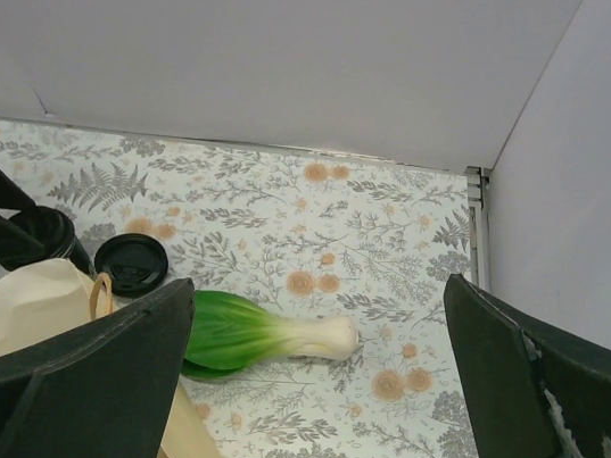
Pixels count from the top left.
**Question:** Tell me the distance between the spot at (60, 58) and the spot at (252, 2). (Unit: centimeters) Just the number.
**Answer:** 34

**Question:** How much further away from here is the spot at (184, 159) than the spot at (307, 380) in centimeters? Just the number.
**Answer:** 19

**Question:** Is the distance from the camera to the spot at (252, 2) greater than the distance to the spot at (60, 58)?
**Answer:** No.

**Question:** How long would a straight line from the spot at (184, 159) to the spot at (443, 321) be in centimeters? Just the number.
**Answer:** 49

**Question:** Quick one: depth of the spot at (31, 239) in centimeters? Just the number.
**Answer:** 49

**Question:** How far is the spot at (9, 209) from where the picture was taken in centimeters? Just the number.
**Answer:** 56

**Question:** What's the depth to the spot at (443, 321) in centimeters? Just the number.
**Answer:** 61

